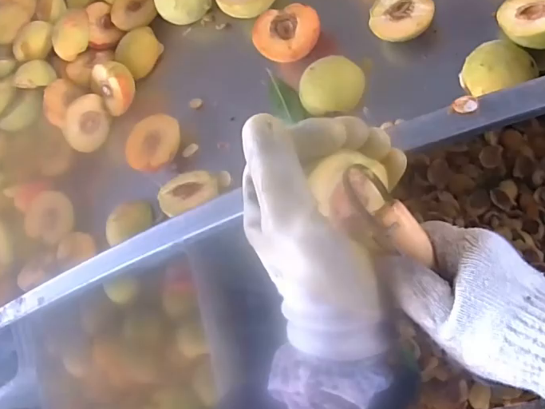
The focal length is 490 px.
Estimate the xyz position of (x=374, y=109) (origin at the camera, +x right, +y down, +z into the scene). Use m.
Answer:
(0.077, -0.075, 0.372)

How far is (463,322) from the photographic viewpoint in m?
0.227

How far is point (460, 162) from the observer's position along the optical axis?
62.6 cm

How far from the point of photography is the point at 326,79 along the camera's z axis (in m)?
0.372

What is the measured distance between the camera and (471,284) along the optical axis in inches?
9.16

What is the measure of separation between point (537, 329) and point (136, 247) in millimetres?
299

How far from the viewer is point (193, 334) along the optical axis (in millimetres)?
555

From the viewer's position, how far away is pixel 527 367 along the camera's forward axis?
207mm

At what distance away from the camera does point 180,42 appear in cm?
48.1

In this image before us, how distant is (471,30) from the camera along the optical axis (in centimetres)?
37.2

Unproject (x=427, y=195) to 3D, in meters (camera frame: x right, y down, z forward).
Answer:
(0.203, -0.015, 0.628)

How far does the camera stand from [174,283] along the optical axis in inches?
22.69

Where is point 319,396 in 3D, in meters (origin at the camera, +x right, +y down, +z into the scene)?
(0.023, 0.099, 0.242)
